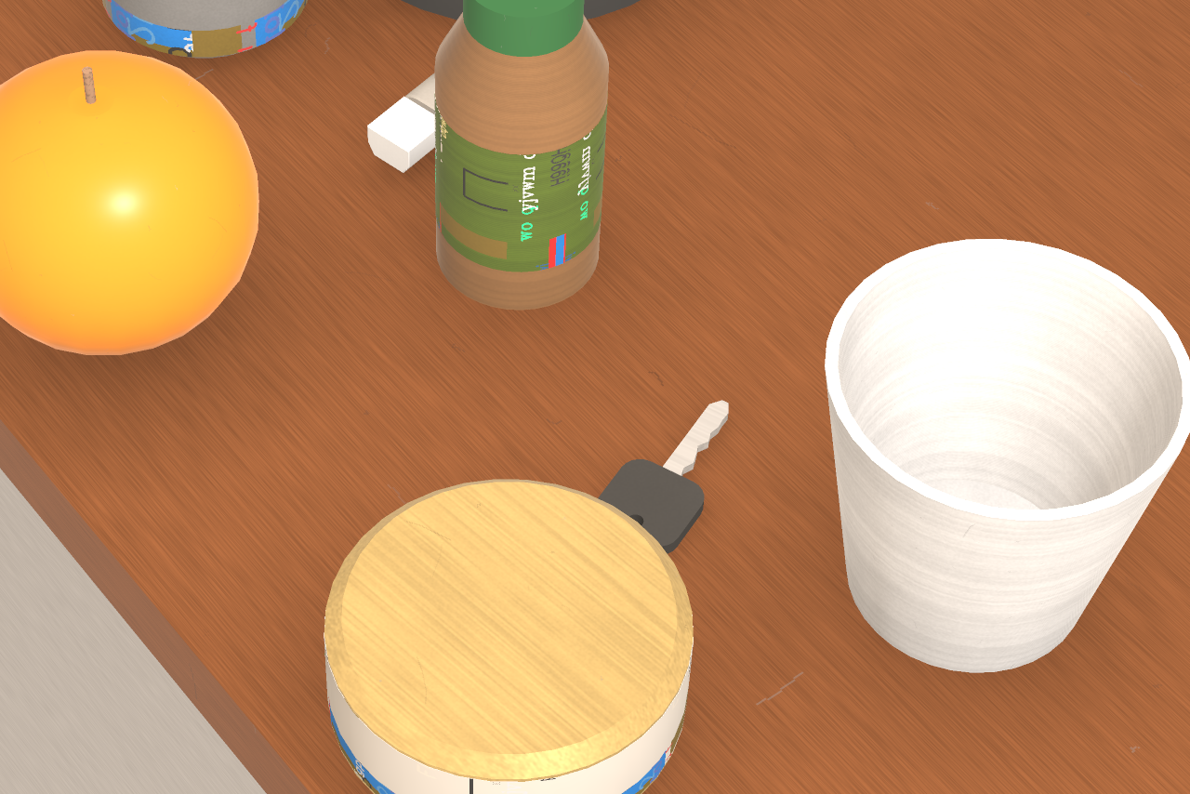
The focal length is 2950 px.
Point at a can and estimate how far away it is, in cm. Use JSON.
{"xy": [508, 646], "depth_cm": 66.9}
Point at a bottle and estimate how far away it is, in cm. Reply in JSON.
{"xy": [520, 151], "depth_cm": 73.7}
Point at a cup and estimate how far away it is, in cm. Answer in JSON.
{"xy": [998, 426], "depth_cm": 73.3}
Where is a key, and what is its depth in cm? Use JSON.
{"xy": [666, 485], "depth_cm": 74.1}
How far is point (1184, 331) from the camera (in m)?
0.786
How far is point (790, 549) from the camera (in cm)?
73.4
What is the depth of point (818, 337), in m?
0.780
